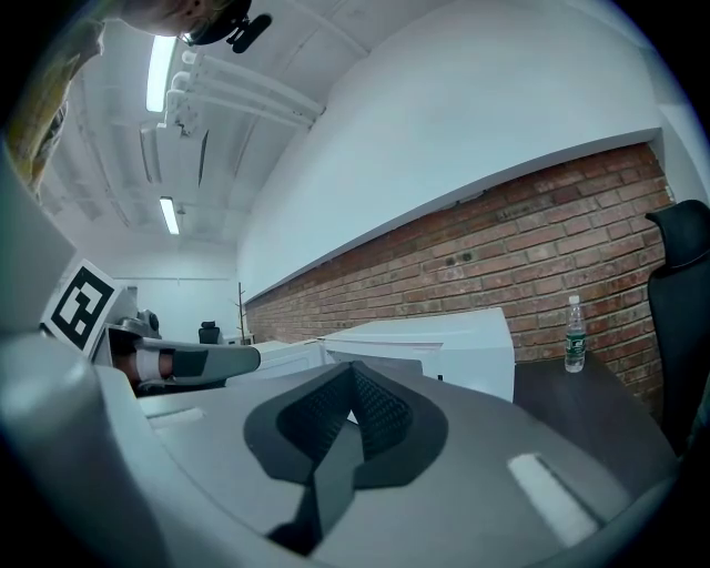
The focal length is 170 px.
Which of these is closer to the viewer: point (219, 353) or point (448, 340)? Answer: point (219, 353)
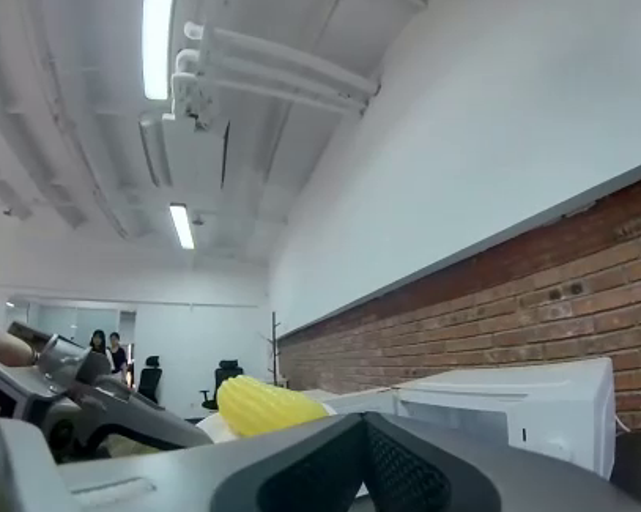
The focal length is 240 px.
Which of these is closer to the viewer: point (356, 375) or point (229, 211)? Answer: point (356, 375)
